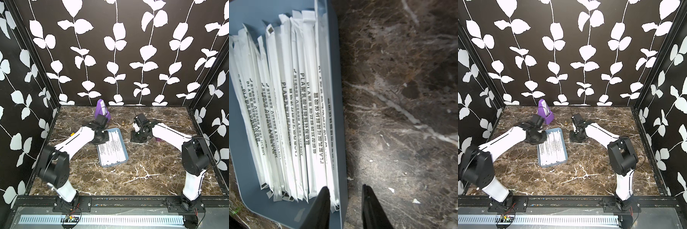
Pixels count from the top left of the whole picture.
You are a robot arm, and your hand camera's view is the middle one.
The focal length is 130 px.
Where does the box many straws at <286, 110> lie vertically with respect to the gripper's line of approach, according to the wrist camera? Measure in centimetres.
Answer: 1.2 cm up
L/R offset to the box many straws at <286, 110> from the tips? Measure in centimetres.
Answer: 8.6 cm to the left
What's the approach-axis offset to the box many straws at <286, 110> from the fingertips? Measure in centimetres.
Answer: About 10.8 cm
